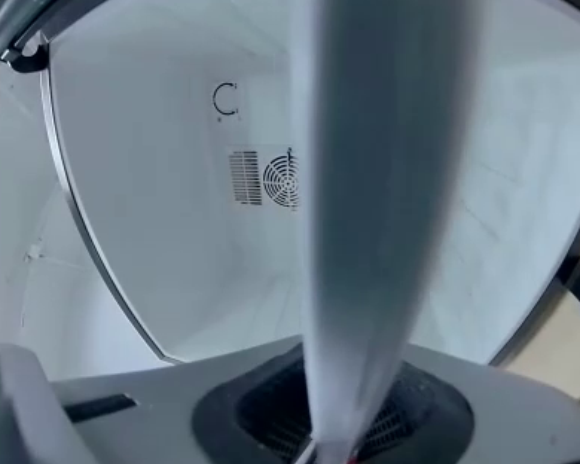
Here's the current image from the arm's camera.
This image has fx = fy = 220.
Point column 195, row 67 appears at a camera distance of 26.7 cm.
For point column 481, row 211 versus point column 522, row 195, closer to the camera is point column 522, row 195.
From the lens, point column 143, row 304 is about 25.8 cm away.
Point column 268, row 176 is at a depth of 34.4 cm.
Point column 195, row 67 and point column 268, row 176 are 18.9 cm apart.
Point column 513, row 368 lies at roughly 15.7 cm from the camera.
